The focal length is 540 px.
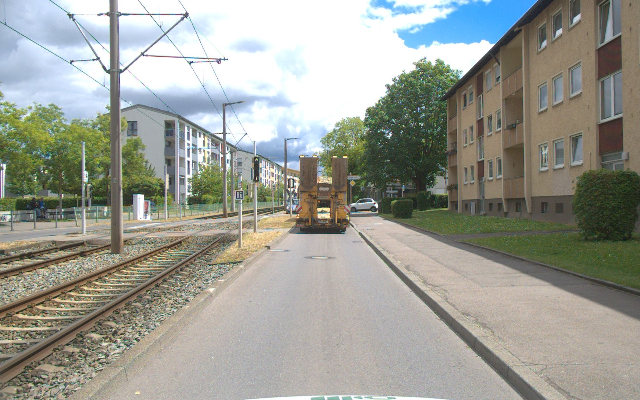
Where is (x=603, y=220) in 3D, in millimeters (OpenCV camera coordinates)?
(7170, 595, 13891)

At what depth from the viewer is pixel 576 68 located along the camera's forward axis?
886 inches

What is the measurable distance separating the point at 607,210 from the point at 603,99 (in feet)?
28.1

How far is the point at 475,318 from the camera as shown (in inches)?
261

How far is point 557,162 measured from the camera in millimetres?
24549

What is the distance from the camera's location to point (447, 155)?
157 feet

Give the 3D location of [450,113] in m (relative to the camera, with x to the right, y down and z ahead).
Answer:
(10.78, -6.80, 46.32)

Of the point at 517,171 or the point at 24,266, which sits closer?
the point at 24,266

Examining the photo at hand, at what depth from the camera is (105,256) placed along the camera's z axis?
1599 cm

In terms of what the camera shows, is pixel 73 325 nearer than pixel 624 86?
Yes

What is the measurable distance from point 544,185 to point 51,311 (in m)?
23.0

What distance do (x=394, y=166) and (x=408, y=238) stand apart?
97.0 ft

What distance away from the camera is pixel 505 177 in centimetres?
3124

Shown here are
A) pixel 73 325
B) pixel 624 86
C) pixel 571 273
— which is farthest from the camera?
pixel 624 86

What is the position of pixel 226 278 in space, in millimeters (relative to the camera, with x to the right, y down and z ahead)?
(-1778, 1407, 9693)

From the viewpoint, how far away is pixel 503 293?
8183 mm

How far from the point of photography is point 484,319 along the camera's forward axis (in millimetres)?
6553

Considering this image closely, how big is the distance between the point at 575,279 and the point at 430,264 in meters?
3.51

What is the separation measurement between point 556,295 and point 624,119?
13402 mm

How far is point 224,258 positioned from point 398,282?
5.34 metres

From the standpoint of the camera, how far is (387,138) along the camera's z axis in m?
49.9

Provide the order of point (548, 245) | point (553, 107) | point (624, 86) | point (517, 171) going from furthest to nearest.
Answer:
point (517, 171) > point (553, 107) > point (624, 86) > point (548, 245)

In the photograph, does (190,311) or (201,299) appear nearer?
(190,311)
